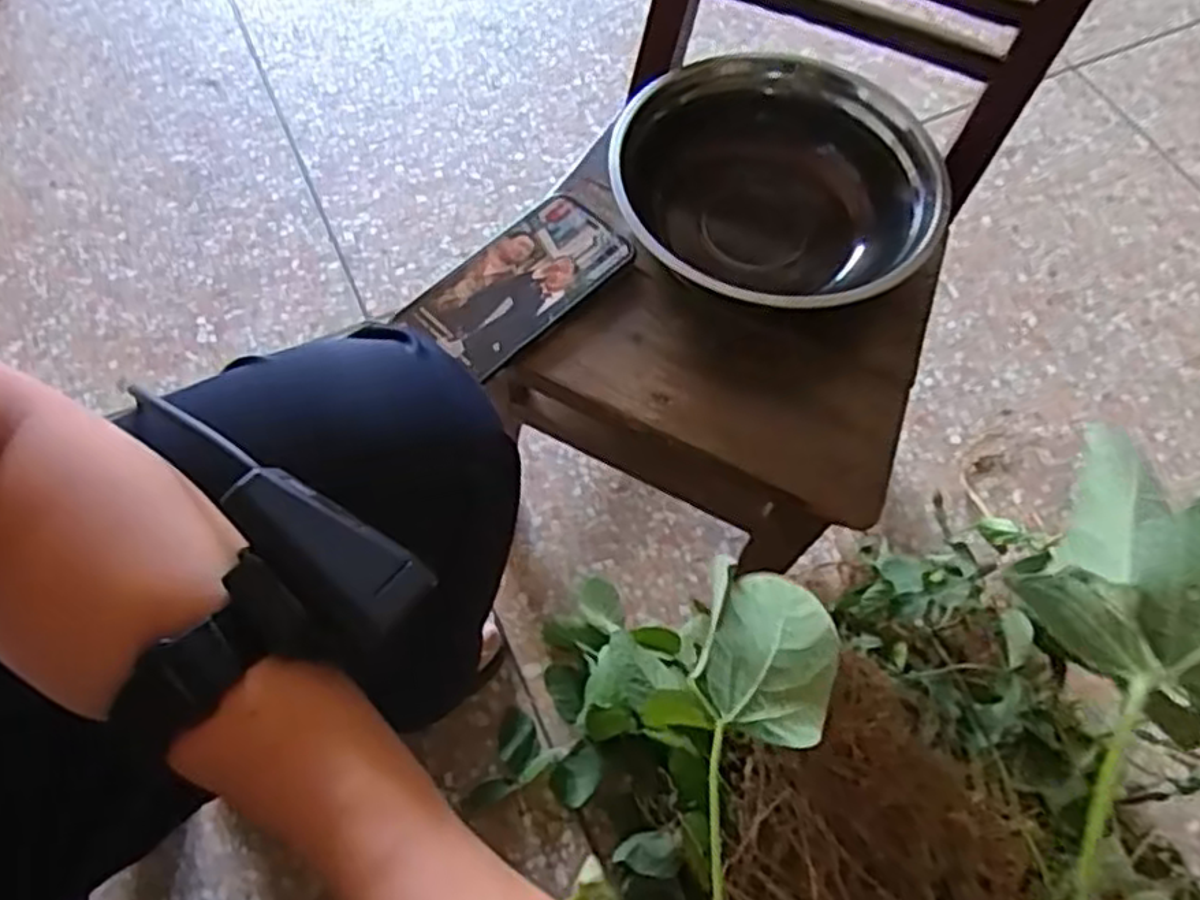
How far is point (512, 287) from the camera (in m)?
0.557
